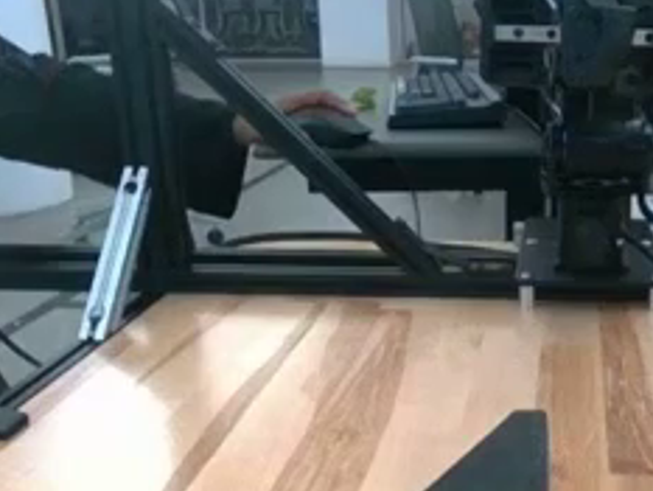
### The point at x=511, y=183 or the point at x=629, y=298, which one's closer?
point at x=629, y=298

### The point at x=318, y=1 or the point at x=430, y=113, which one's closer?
point at x=430, y=113

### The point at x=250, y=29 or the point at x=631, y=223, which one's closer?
point at x=631, y=223

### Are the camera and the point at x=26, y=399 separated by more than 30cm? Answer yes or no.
Yes.

